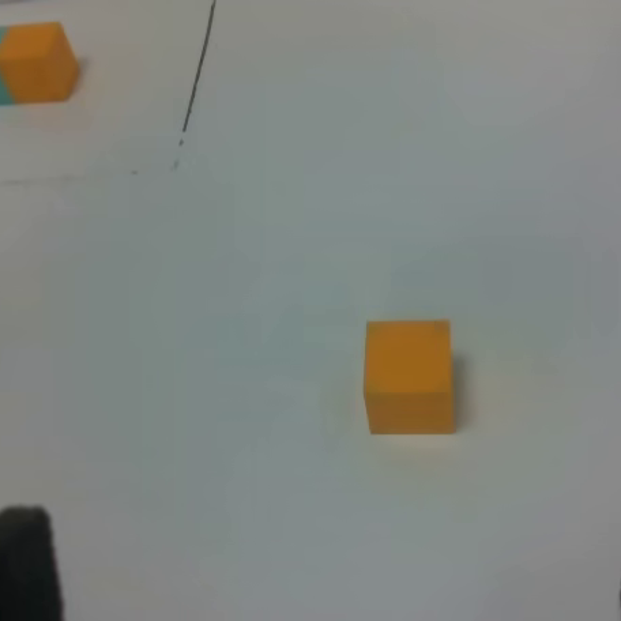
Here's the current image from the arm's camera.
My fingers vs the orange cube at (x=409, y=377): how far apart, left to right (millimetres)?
About 52 millimetres right, I think.
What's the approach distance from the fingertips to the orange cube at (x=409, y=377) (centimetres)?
Close to 24.1 centimetres.
